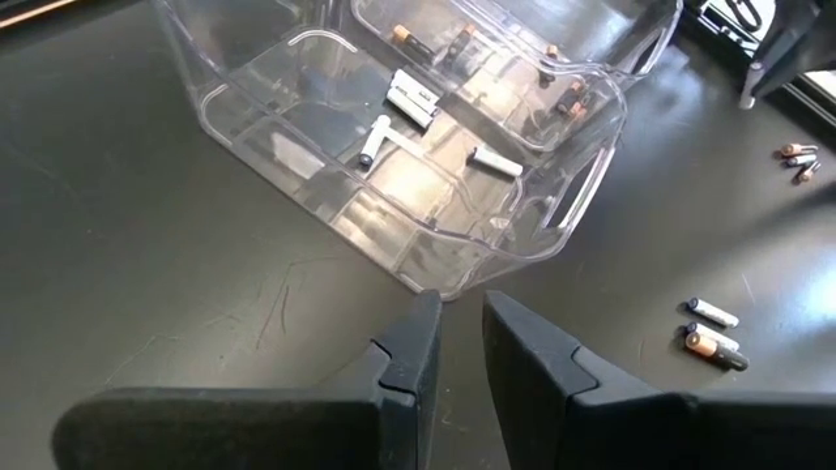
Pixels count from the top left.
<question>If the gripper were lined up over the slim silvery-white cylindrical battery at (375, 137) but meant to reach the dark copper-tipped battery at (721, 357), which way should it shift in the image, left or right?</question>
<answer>right</answer>
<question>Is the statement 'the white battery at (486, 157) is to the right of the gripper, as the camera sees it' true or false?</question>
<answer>true</answer>
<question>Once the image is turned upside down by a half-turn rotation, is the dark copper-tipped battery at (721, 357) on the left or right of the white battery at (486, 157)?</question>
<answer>left</answer>
